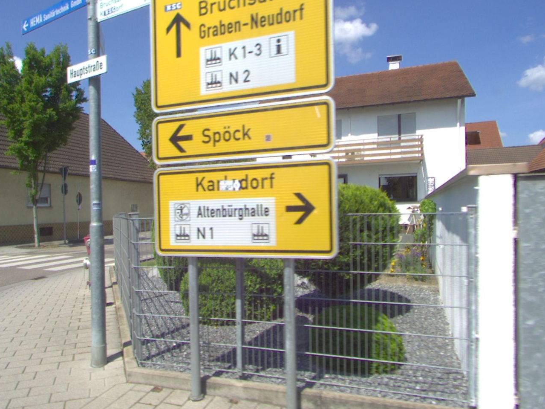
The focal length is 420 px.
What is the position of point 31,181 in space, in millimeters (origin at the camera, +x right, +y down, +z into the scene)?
(-11525, -1102, 18981)

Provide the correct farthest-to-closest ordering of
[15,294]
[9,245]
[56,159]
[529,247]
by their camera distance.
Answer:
[56,159]
[9,245]
[15,294]
[529,247]

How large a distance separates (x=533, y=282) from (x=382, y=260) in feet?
7.43

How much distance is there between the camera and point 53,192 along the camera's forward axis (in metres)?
23.0

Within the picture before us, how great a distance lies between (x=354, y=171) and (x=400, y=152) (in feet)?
61.8

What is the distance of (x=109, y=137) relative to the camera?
31.7m

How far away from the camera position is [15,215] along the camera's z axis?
20.4 metres

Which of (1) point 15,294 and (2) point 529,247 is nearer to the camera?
(2) point 529,247

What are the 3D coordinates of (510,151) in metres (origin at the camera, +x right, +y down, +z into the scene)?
(21.45, -4.61, 40.66)

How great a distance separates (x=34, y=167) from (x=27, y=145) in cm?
120

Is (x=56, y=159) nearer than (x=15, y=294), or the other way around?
(x=15, y=294)

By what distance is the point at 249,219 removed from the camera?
2891mm

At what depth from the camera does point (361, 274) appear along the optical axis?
15.9 ft

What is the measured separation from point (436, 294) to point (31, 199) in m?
18.5

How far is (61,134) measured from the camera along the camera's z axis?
64.7 ft

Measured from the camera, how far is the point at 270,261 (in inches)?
129

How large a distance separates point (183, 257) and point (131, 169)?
2988 centimetres

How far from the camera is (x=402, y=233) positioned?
17.1ft

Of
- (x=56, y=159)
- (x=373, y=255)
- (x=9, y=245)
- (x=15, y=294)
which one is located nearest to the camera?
(x=373, y=255)

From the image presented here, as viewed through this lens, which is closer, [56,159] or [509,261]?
[509,261]

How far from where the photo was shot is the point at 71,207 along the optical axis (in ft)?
79.9

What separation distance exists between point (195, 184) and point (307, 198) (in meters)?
0.85

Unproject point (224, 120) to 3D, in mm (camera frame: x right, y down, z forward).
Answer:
(-339, -566, 2942)
